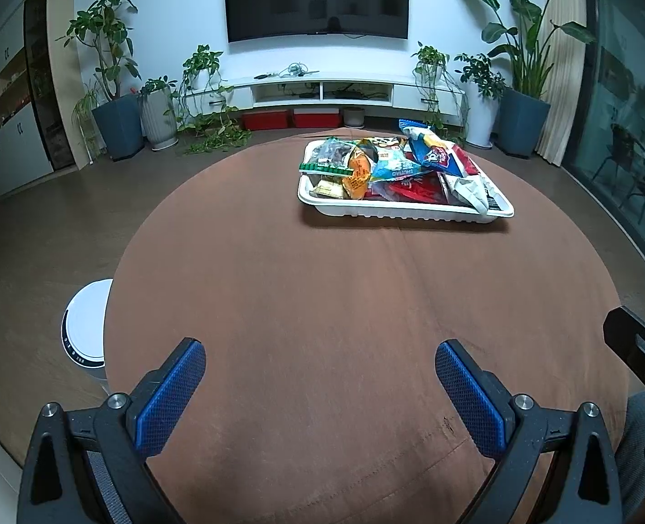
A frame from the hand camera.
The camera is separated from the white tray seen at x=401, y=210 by 31.4 centimetres.
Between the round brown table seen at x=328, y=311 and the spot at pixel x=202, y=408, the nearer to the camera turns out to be the spot at pixel x=202, y=408.
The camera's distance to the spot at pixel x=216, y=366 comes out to 19.3 centimetres.
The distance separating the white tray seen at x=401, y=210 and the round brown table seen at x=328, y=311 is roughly 15.8 centimetres.
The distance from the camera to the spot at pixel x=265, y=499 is 12.6 centimetres.
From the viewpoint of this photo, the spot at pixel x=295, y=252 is 28.1 centimetres away.
